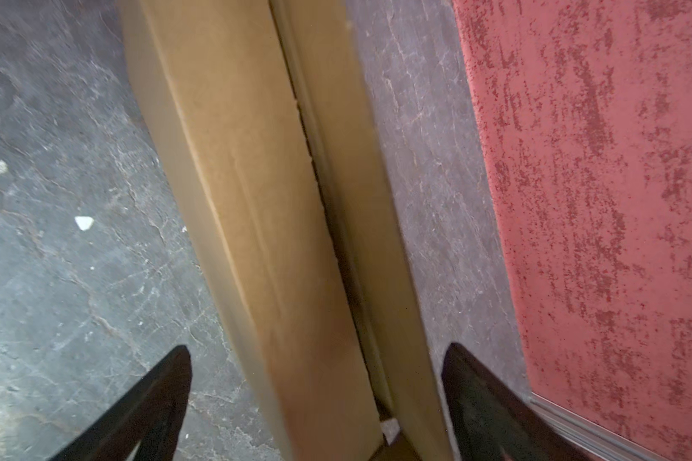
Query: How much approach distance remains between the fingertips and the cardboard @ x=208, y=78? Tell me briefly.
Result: That'd be 3cm.
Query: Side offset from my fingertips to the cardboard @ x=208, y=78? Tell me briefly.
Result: 3cm left.
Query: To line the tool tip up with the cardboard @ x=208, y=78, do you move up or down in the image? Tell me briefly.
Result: The gripper should go up.
